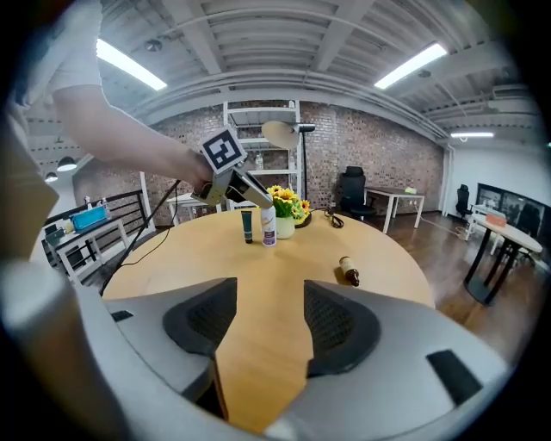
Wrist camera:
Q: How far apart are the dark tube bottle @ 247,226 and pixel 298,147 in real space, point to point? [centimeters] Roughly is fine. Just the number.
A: 158
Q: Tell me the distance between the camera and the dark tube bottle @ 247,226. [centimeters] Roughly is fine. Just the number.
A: 42
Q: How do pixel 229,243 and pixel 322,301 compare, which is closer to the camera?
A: pixel 322,301
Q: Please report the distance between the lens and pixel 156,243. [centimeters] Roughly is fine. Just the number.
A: 42
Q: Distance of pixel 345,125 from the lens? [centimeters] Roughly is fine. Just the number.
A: 207
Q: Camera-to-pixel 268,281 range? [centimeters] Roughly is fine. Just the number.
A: 27
